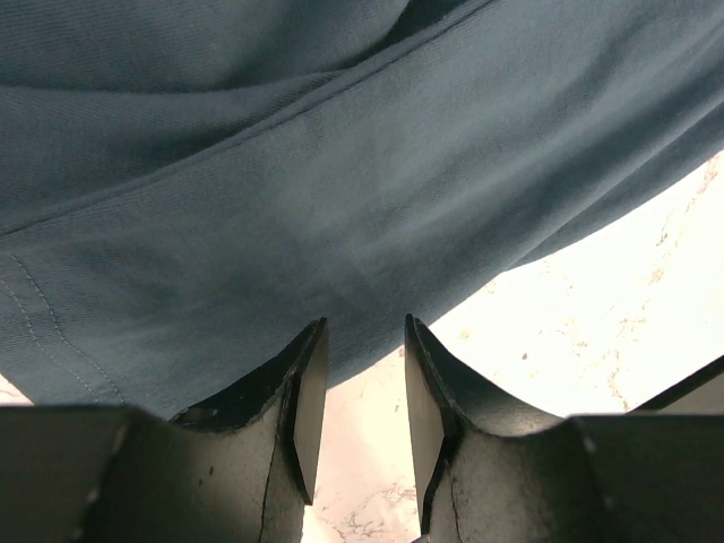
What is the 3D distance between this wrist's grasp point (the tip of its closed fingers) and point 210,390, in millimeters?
63

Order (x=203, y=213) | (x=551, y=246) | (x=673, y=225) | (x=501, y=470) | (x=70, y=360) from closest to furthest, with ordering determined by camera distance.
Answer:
1. (x=501, y=470)
2. (x=203, y=213)
3. (x=70, y=360)
4. (x=551, y=246)
5. (x=673, y=225)

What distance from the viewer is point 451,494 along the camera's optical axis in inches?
2.58

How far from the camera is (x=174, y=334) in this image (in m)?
0.144

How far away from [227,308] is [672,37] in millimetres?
172

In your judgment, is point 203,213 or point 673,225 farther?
point 673,225

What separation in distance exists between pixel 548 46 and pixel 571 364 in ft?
0.693

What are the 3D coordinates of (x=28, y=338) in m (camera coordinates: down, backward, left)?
(0.018, -0.122, 0.094)

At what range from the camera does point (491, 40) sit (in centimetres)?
11.9

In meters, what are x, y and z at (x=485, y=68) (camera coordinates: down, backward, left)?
(-0.058, -0.124, -0.033)

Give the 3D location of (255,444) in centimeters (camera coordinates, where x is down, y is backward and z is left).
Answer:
(2.2, -5.7, 1.5)

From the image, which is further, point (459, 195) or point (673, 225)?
point (673, 225)

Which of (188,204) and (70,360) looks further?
(70,360)

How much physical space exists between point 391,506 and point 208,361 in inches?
7.76

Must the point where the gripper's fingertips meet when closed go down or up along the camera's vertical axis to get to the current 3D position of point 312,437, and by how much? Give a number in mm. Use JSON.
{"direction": "down", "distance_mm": 23}

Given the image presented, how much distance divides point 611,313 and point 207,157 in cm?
25.2

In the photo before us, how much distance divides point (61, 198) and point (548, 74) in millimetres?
138

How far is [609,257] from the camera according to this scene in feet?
0.760

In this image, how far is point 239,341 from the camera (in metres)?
0.156

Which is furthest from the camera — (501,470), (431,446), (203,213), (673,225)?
(673,225)

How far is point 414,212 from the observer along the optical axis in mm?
152

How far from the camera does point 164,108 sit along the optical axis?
97mm

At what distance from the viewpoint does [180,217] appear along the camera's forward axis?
10.7 centimetres

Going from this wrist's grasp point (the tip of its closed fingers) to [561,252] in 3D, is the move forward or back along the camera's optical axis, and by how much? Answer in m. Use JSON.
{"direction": "forward", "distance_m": 0.064}

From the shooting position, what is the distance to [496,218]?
16.4cm

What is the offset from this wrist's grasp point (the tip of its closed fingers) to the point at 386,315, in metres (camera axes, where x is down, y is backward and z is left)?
(-0.003, -0.017, -0.008)

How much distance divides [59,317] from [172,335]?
3.2cm
